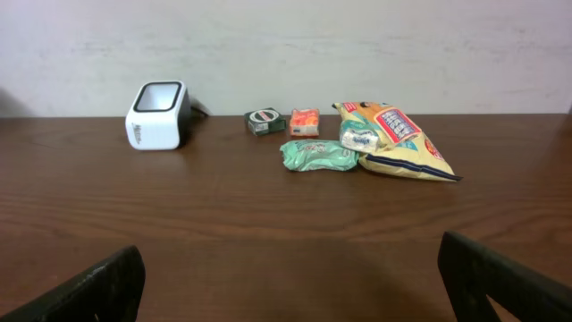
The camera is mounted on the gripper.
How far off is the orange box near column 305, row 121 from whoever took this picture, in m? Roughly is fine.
Depth: 0.50 m.
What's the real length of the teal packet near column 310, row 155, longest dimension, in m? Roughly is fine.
0.10 m end to end.
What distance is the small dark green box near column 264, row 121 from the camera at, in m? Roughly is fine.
0.52 m, roughly.
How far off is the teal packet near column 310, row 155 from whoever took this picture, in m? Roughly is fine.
I'd estimate 0.41 m.
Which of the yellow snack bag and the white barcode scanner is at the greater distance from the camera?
The white barcode scanner is deeper.
